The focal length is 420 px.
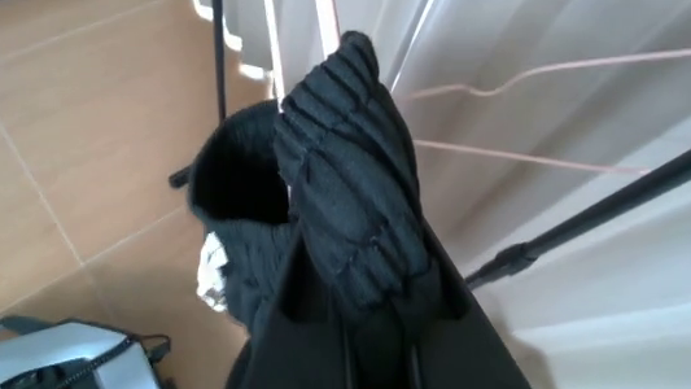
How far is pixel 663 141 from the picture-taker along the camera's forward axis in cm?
55.3

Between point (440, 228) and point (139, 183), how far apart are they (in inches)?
37.06

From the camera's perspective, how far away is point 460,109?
34.42 inches

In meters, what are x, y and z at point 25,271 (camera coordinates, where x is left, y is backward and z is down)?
(0.904, -1.128, 0.217)

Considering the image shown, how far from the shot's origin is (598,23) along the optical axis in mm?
564

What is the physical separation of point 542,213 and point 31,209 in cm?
136.6

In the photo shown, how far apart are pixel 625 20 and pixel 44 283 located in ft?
4.631

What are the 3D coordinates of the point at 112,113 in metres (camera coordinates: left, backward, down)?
(0.798, -1.403, -0.278)

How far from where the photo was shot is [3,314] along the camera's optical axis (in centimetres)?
107.0

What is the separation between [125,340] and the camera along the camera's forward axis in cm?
87.9

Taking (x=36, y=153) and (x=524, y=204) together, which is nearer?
(x=524, y=204)

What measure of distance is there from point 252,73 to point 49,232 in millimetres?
868

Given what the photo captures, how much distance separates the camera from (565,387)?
3.436 ft

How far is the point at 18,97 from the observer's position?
134.5 centimetres

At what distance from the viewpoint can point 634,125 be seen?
0.586 metres

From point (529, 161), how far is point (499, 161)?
69 millimetres

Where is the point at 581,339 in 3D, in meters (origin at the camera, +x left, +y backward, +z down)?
(-0.511, -0.914, 0.314)

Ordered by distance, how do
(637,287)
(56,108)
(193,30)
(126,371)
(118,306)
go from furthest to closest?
(193,30)
(56,108)
(118,306)
(126,371)
(637,287)

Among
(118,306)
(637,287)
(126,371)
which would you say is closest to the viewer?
(637,287)

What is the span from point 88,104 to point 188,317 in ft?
2.686

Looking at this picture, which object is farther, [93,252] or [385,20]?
[93,252]

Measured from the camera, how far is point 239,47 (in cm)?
162.2

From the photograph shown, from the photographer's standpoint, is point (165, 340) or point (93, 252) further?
point (93, 252)
